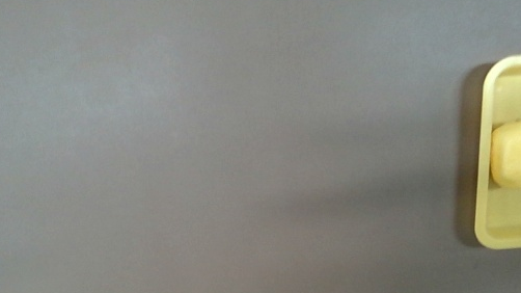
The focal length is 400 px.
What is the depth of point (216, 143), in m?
0.568
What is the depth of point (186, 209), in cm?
59.0
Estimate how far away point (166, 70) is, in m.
0.549
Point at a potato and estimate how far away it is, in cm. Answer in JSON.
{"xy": [517, 154], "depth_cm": 52.8}
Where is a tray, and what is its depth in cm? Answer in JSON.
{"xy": [517, 232], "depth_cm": 56.9}
